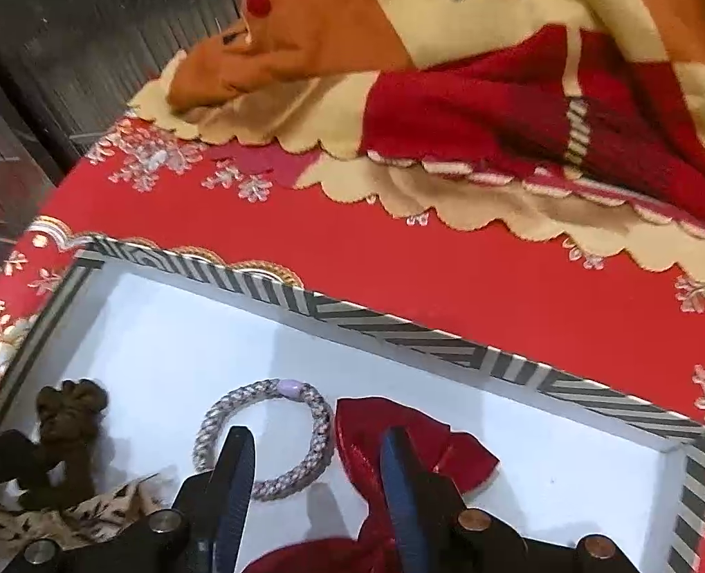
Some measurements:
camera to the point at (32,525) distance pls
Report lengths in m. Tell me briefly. Along the camera's viewing axis, the point at (32,525) is 0.137 m out.
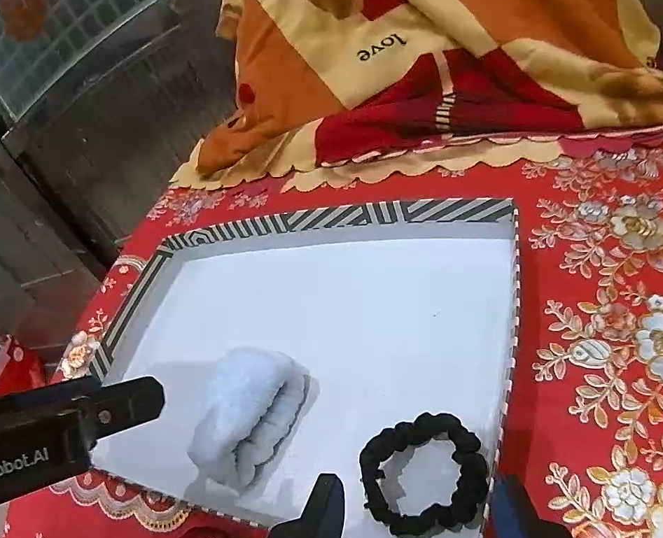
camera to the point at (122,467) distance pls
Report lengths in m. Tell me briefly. Along the camera's viewing axis, the point at (122,467) is 0.284 m out.
